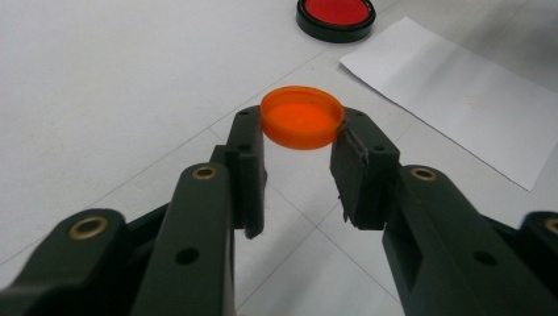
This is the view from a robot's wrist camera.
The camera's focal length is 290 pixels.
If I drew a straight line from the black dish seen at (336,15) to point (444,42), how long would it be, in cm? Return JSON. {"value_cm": 9.9}
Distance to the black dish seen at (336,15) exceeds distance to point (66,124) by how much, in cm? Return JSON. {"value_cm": 6.2}
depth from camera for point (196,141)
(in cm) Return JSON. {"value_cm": 17.8}
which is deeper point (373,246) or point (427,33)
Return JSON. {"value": "point (427,33)"}
